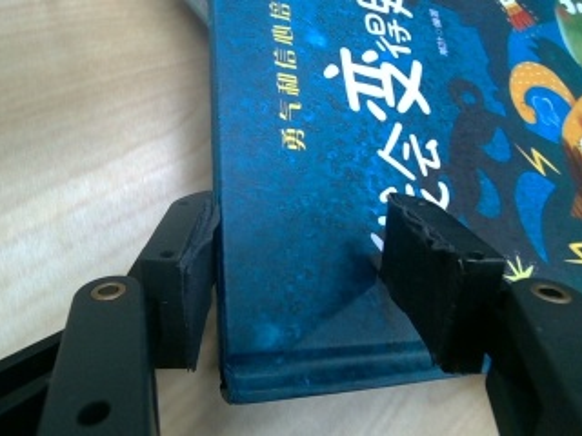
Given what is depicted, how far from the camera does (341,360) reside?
0.095 meters

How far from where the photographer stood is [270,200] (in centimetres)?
10.1

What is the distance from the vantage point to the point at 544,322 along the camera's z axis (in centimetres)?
6.2

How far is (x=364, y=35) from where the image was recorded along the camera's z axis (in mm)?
145

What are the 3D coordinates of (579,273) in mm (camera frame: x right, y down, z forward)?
(101, 19, 146)

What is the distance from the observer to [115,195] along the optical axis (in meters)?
0.117

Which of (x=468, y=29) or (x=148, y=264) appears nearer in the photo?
(x=148, y=264)

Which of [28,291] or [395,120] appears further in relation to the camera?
[395,120]

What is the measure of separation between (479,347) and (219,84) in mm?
88

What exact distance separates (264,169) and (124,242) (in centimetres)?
4.8

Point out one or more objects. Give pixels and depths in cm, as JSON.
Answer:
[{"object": "blue book", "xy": [304, 137], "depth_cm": 11.3}]

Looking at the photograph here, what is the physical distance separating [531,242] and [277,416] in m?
0.103

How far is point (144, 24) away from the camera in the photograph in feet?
0.456

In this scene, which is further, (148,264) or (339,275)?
(339,275)

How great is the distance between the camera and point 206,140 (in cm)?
13.5

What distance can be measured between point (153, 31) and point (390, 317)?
125 mm

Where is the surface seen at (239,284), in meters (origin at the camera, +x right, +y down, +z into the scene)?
(-0.012, 0.016, 0.092)

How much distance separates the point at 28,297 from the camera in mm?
99
